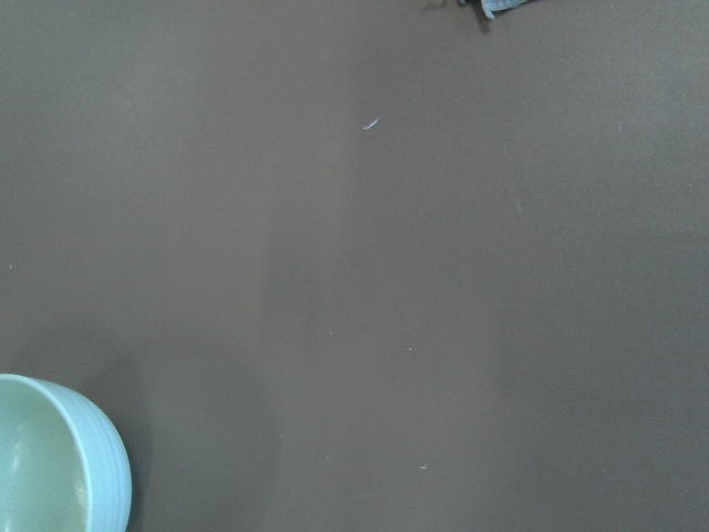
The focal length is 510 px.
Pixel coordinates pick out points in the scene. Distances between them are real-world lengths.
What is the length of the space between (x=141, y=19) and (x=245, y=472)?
316 mm

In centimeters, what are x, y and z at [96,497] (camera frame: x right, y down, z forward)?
(-12.4, 11.1, 24.4)

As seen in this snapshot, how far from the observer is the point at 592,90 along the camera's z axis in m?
0.250

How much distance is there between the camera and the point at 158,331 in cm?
31.3

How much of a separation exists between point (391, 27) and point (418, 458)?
0.235 m

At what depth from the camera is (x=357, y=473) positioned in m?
0.256

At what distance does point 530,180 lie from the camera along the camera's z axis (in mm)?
253

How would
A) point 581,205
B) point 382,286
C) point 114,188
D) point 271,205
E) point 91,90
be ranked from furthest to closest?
point 91,90
point 114,188
point 271,205
point 382,286
point 581,205

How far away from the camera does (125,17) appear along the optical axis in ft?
1.223

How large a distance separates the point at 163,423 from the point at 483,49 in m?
0.277

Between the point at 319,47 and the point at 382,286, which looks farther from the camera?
the point at 319,47

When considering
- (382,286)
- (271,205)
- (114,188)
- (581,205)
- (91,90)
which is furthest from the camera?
(91,90)

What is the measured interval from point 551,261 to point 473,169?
0.200 feet

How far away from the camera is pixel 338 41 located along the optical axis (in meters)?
0.305

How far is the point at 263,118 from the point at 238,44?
0.058 meters

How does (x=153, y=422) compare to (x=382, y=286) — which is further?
(x=153, y=422)

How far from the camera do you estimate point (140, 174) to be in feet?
1.117

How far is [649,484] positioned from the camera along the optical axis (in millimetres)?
213

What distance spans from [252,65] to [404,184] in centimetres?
13.3

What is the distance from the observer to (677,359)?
0.218m

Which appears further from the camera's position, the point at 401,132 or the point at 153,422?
the point at 153,422

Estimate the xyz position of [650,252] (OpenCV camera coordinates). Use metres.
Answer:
(0.132, -0.005, 0.229)

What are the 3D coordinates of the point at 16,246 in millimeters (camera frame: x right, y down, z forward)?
(-246, -13, 369)
